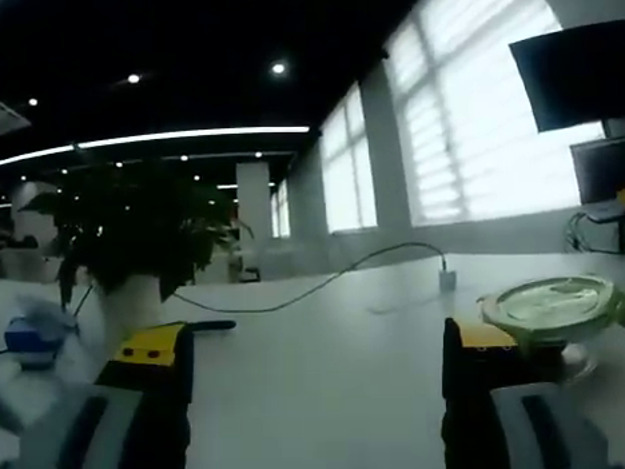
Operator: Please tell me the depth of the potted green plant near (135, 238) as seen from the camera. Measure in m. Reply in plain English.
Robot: About 0.33 meters from the camera.
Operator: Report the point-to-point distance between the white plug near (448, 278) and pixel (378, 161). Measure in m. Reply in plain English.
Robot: 2.40 meters
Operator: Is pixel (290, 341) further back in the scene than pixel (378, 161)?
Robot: No.
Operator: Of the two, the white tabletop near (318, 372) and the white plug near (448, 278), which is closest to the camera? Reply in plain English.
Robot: Closer: the white tabletop
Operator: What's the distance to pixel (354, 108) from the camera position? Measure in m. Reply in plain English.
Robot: 3.30 meters from the camera.
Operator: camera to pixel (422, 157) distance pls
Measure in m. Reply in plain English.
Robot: Around 2.13 meters.
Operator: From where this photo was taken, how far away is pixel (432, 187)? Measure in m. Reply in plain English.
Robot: 2.05 meters from the camera.
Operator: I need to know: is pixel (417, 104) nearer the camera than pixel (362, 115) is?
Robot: Yes.
